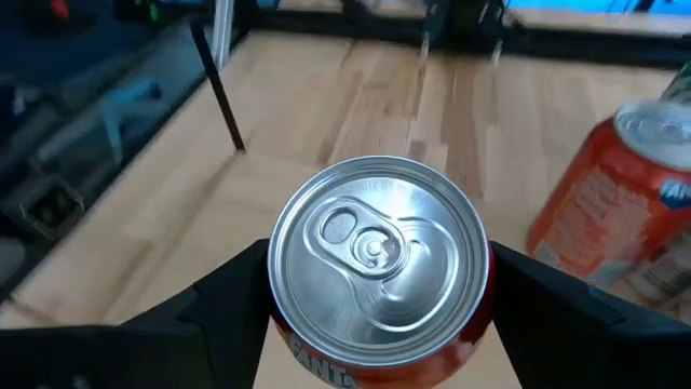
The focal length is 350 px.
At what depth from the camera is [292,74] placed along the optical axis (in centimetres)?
52.4

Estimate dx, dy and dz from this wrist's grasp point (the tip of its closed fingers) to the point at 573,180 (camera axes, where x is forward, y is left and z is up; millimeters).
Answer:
(94, -119, 26)

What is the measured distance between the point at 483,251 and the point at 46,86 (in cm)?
168.4

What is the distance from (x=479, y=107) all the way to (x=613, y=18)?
1.156ft

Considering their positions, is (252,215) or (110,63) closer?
(252,215)

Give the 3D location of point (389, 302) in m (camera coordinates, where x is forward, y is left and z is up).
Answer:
(0.081, -0.009, -0.025)

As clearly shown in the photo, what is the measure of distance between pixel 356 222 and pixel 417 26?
0.558 meters

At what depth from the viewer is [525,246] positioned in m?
0.276

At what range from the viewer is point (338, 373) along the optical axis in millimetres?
79

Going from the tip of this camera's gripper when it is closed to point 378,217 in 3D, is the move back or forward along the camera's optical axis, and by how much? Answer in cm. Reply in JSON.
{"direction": "back", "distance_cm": 1.9}

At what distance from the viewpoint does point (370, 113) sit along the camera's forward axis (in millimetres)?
456

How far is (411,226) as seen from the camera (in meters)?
0.090

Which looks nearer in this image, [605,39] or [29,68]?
[605,39]

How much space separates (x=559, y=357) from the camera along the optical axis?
0.232 feet

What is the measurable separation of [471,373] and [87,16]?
1.705 meters

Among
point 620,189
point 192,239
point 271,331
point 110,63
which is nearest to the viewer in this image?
point 620,189

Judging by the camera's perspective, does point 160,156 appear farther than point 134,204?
Yes

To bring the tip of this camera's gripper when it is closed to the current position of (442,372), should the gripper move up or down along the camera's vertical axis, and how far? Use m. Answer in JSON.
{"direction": "down", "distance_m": 0.023}

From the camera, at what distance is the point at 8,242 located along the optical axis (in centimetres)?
31.3

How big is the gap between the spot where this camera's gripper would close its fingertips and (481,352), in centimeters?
16.4

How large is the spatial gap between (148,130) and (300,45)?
0.273 m

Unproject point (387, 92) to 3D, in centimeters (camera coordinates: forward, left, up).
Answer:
(48.5, -4.8, 14.1)

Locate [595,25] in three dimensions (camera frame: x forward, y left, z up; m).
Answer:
(0.569, -0.399, 0.277)

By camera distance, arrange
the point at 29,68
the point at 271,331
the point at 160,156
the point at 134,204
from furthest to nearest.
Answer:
the point at 29,68
the point at 160,156
the point at 134,204
the point at 271,331

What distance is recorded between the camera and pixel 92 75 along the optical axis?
4.411 feet

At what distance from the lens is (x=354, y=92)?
0.487 metres

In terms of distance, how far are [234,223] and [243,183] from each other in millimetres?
45
